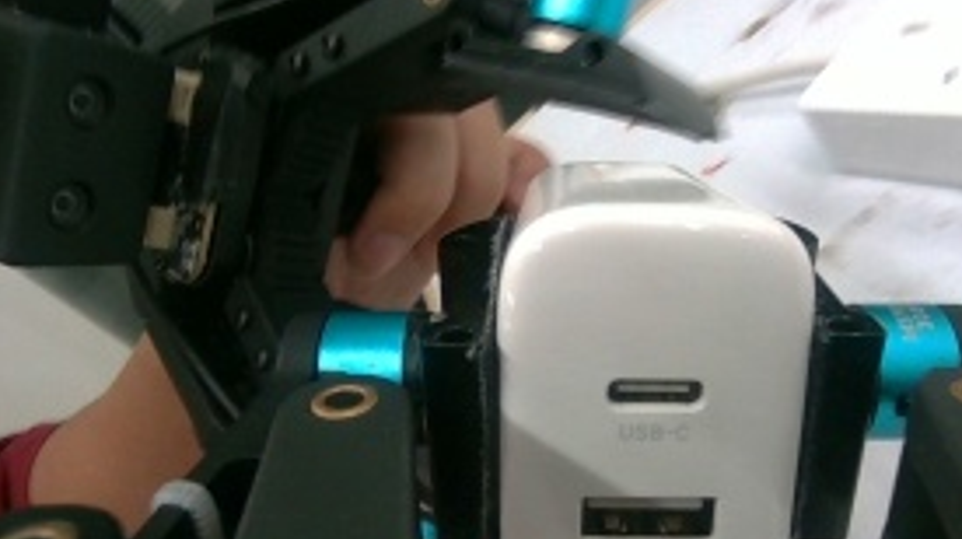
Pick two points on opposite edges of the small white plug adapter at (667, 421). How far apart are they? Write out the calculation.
Actual span ≈ 3.3 cm
Endpoints: (501, 421), (799, 421)
Span in the image = 799 - 501 = 298 px
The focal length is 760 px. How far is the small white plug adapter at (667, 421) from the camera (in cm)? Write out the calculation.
Distance = focal length * actual span / span in the image = 760 * 3.3 / 298 = 8.4 cm
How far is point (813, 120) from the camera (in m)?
0.26
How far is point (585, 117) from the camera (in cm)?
46.7
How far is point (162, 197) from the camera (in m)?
0.16
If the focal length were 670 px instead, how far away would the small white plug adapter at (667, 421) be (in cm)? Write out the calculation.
Distance = focal length * actual span / span in the image = 670 * 3.3 / 298 = 7.4 cm
